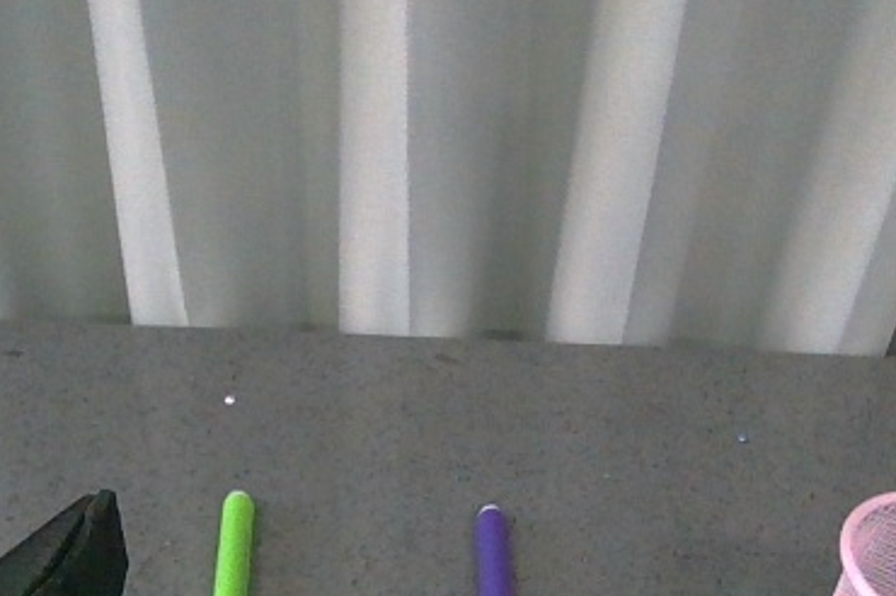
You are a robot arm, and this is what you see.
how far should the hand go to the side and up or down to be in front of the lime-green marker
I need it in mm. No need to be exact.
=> 95 to the left; 260 down
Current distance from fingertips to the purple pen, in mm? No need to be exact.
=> 379
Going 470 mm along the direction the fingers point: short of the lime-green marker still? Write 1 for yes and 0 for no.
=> 0
